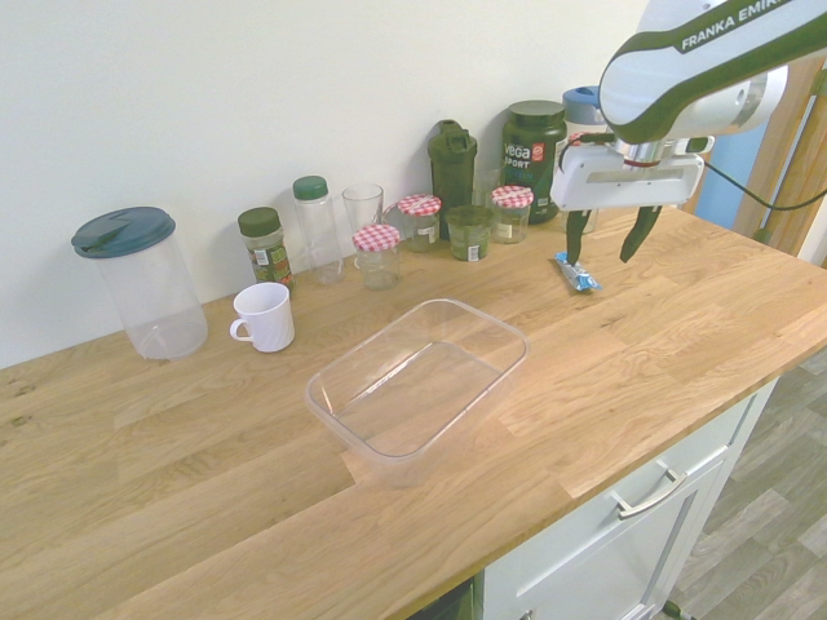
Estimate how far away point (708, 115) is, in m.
0.478
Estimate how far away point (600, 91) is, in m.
0.506
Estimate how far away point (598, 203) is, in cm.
66.3
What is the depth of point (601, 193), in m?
0.654
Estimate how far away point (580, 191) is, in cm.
64.7
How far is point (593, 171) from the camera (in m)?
0.635
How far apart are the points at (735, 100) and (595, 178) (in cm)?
18.5
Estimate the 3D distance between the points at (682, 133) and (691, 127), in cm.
1.1
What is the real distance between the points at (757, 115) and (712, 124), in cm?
4.8
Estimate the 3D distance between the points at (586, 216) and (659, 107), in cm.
23.4
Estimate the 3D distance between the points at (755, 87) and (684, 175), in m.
0.198
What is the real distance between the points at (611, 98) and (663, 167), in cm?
20.6
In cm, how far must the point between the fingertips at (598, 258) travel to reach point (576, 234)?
7.6
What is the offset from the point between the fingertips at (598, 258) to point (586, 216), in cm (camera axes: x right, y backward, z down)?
-4.2, 6.7, -5.1
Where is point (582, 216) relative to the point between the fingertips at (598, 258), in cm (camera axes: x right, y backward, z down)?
-4.8, 6.9, -5.0
